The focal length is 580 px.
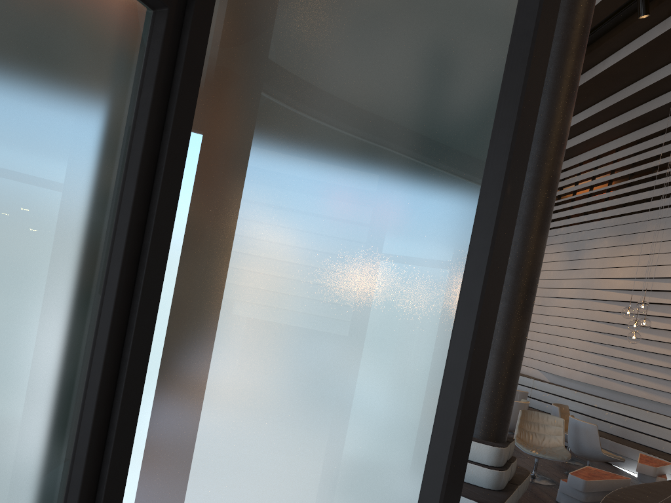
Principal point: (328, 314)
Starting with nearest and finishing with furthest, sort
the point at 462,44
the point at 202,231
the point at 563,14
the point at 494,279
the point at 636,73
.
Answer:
the point at 494,279
the point at 462,44
the point at 202,231
the point at 563,14
the point at 636,73

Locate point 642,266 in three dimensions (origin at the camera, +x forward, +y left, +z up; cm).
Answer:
(884, -480, 73)

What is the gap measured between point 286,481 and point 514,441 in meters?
5.03

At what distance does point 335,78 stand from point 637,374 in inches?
380

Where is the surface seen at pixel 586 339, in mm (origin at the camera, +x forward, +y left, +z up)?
(10004, -4456, -444)

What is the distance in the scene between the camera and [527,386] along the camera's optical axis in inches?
436

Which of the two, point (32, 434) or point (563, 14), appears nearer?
point (32, 434)

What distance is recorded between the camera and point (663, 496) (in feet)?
18.9

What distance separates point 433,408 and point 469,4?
466 mm

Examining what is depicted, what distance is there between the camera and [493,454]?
16.1 feet

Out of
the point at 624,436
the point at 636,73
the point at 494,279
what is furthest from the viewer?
the point at 624,436

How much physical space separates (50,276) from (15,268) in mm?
49

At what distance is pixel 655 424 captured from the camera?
874cm

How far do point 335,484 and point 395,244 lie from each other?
304 millimetres

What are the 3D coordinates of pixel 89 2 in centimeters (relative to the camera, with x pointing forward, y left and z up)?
(66, 27, 36)

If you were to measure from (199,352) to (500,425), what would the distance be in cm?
467

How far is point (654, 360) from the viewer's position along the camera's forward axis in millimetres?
8701

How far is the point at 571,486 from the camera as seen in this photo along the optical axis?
5.94 m

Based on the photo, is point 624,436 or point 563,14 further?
point 624,436

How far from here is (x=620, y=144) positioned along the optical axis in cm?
1002

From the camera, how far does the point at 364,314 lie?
71 centimetres

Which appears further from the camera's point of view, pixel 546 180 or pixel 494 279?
pixel 546 180

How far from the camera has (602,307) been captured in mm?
9707
